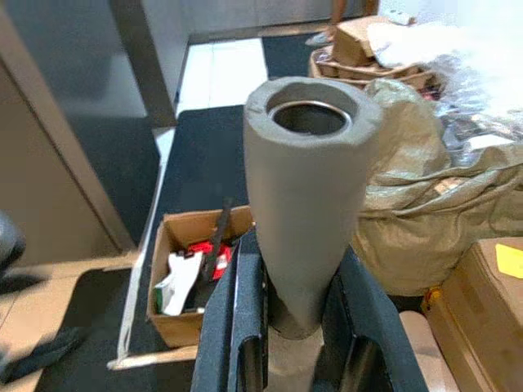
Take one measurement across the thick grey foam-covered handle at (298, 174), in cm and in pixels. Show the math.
Physical span ≈ 5.5 cm
Endpoints: (269, 308), (320, 80)
Span in pixels = √((320 - 269)² + (308 - 80)²) = 234 px
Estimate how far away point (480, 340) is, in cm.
67.0
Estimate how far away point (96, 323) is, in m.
0.910
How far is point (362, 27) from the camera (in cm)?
112.1
